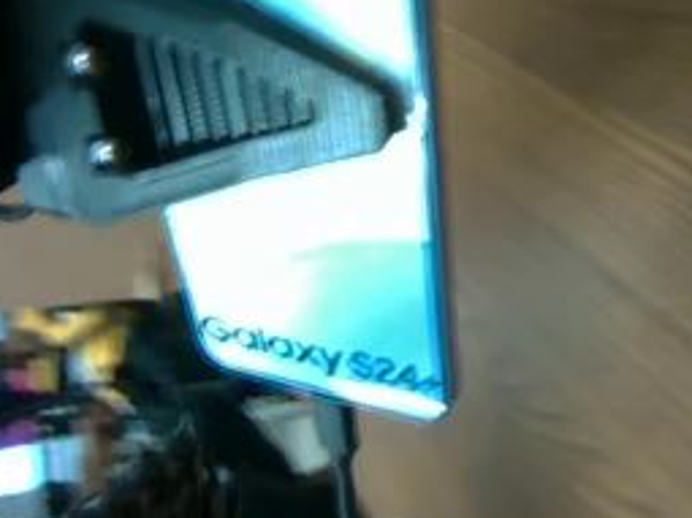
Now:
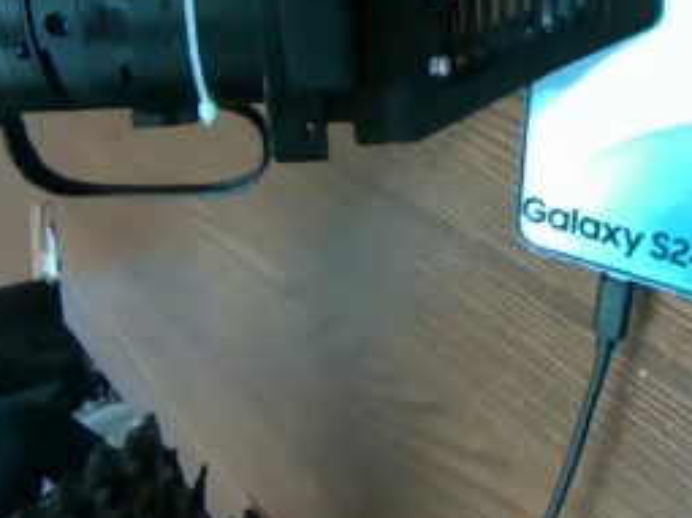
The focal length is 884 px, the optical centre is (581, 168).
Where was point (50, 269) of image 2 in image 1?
hidden
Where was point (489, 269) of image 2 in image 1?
[662, 331]
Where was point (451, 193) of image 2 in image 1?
[632, 256]
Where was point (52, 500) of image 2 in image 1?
on the gripper
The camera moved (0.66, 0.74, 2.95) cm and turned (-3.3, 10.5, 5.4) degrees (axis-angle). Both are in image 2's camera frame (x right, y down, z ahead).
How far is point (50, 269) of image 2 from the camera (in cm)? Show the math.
Same point in image 1: hidden, so can't triangulate
Depth ≈ 84.1 cm
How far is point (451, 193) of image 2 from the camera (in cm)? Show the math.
Same point in image 1: (632, 256)
Lens distortion: small
Without the rotation = (632, 256) rotated by (3.3, -10.5, -5.4) degrees = (475, 208)
Disparity in x = 475 - 451 = 24 px
Pixels from centre = 475 - 581 = -106 px
Depth = (focal length * move right - pixels from centre * move ahead) / disparity = (884 * 0.66 - (-106) * 2.95) / 24 = (583.44 - (-312.7)) / 24 = 896.14 / 24 = 37.3 cm
